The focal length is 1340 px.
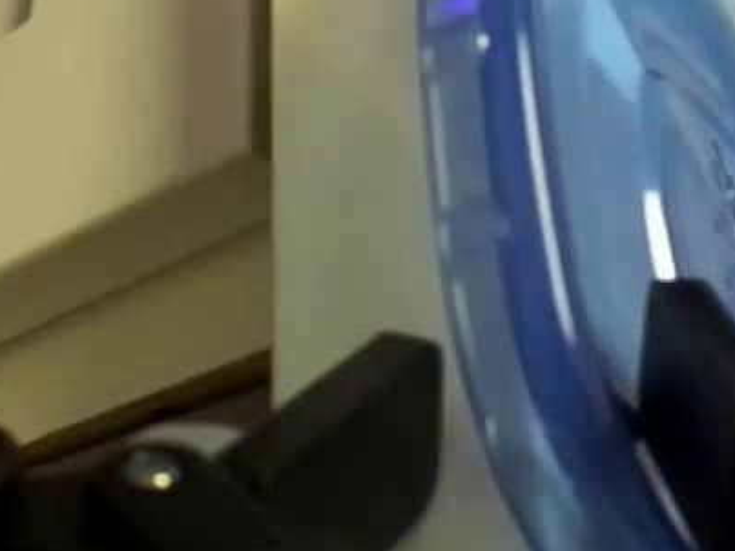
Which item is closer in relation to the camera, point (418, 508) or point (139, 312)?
point (418, 508)

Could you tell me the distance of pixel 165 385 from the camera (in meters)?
0.255

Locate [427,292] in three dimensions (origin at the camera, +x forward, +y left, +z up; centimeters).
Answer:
(16.9, -0.7, -0.2)

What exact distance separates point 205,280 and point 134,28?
5.7cm

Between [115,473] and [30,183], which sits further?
[30,183]

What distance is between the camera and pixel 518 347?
0.508 feet

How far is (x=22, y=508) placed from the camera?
12.0 centimetres

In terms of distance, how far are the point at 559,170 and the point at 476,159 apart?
0.010 metres

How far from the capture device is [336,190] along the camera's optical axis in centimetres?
18.7

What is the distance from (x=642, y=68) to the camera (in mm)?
213

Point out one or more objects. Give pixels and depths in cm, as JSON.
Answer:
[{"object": "lid", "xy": [681, 84], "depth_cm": 22.3}]

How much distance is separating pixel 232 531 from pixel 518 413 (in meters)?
0.049

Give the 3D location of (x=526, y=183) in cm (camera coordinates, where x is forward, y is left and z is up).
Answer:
(16.1, -1.9, 1.1)

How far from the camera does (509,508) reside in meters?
0.148

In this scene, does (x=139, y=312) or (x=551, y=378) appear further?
(x=139, y=312)

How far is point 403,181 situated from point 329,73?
2.8 cm

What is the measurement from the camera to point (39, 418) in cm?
27.4

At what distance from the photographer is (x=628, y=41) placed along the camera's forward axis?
21.0cm
